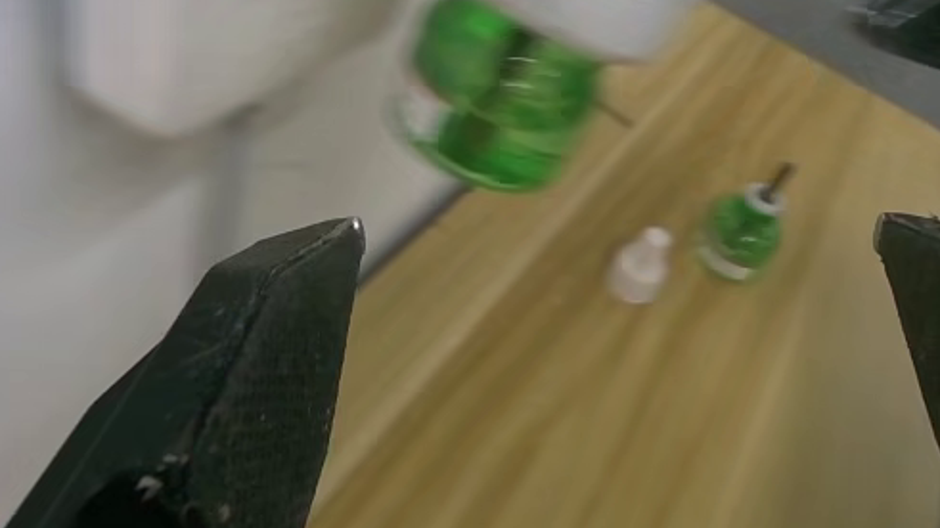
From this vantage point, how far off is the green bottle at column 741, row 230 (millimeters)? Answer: Approximately 423 mm.
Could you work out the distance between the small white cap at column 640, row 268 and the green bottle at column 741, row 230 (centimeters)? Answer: Roughly 7.0 cm in a straight line.
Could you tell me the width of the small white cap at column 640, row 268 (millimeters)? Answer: My estimate is 27 mm.
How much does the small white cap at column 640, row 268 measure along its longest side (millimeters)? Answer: Probably 42 mm.
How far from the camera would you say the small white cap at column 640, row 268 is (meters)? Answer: 0.391 m or so.
